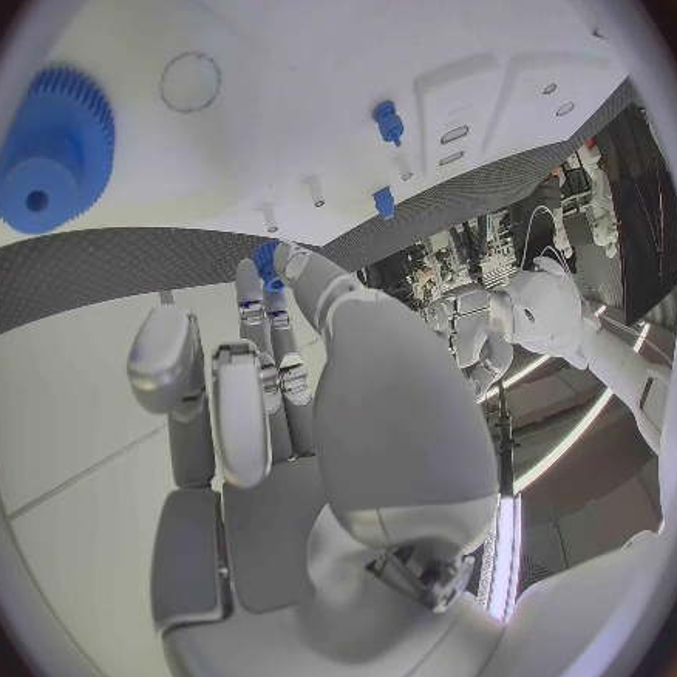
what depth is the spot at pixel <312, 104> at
About 8.0 cm from the camera.
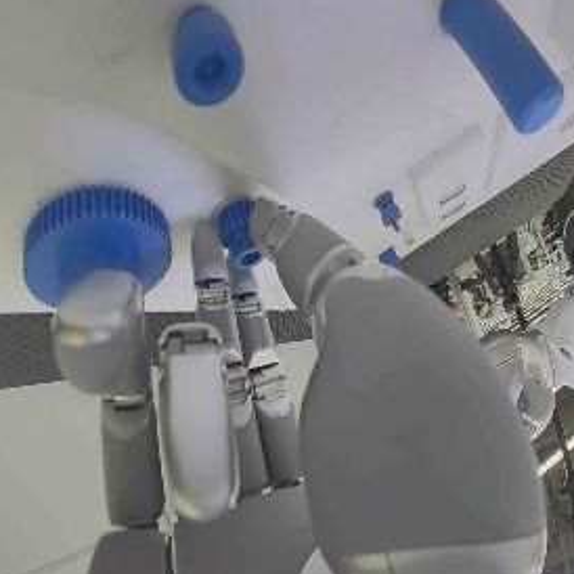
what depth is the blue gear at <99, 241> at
About 9.4 cm from the camera.
